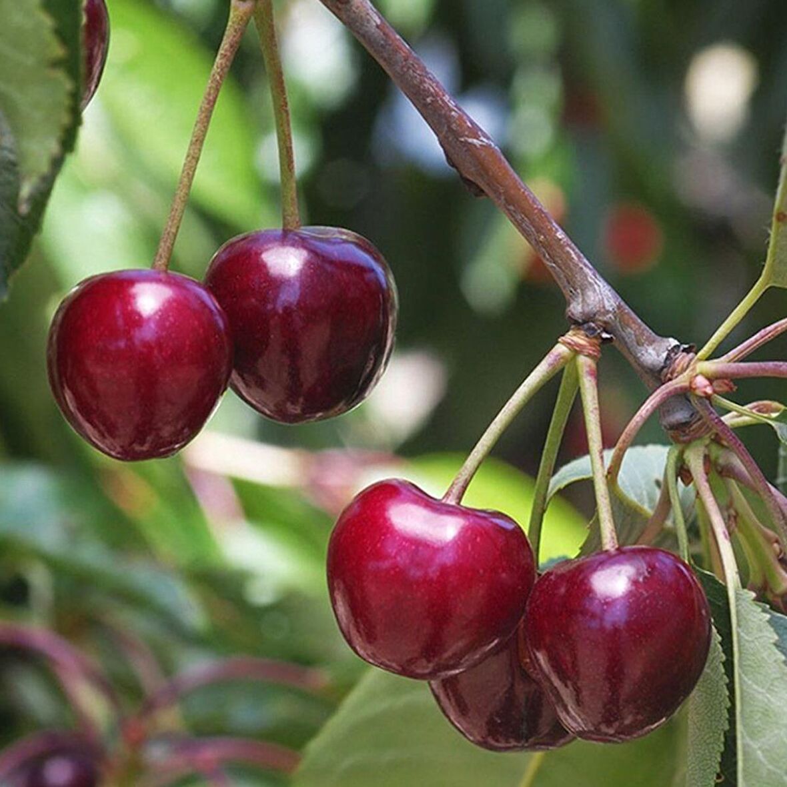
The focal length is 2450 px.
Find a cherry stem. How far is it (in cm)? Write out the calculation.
Position in the image: (551, 455)
Opposite edges: (537, 563), (571, 363)
Apparent size = sqrt((571 - 537)^2 + (563 - 363)^2) = 203 px
Physical size: about 2.7 cm
Distance = focal length * physical size / apparent size = 2450 * 2.7 / 203 = 32.6 cm
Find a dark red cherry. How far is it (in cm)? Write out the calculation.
Position in the image: (425, 579)
Opposite edges: (329, 551), (523, 609)
Apparent size = sqrt((523 - 329)^2 + (609 - 551)^2) = 202 px
Physical size: about 2.6 cm
Distance = focal length * physical size / apparent size = 2450 * 2.6 / 202 = 31.5 cm
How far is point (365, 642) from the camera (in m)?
0.319
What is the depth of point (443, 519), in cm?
31.6
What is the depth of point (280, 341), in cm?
33.1
